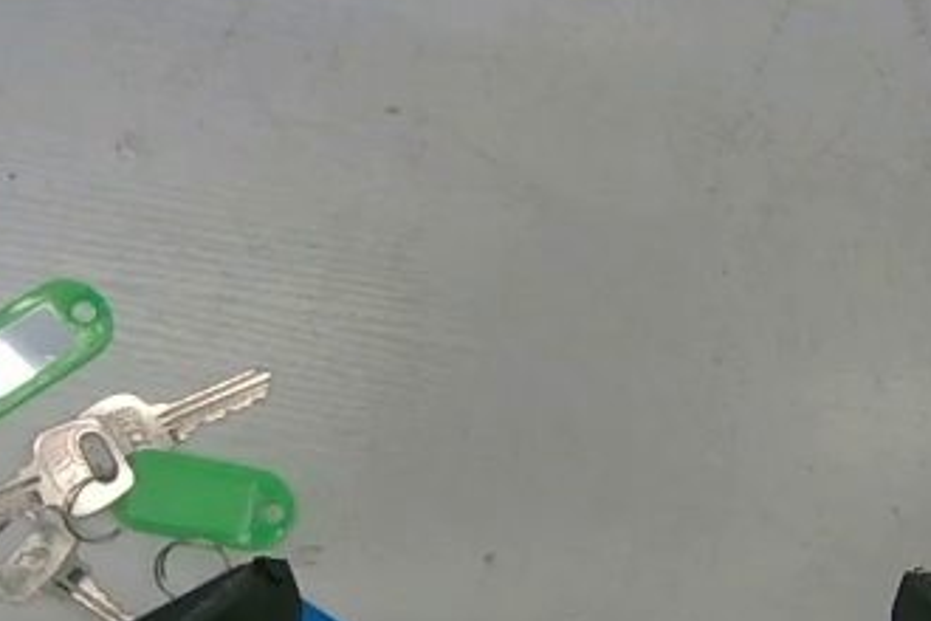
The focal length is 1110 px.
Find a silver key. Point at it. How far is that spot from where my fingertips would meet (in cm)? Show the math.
Where the fingertips would meet: at (588, 592), depth ~ 14.9 cm
Silver key: at (139, 424), depth ~ 29.5 cm
Forward = object depth - fingertip depth = 29.5 - 14.9 = 14.6 cm
Right of the fingertips ~ -12.5 cm
Down from the fingertips ~ -2.8 cm
Total distance = sqrt(forward**2 + right**2 + down**2) = sqrt(14.6**2 + (-12.5)**2 + (-2.8)**2) = 19.4 cm
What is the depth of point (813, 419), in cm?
37.0
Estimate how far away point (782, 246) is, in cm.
36.6
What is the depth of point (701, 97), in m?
0.355
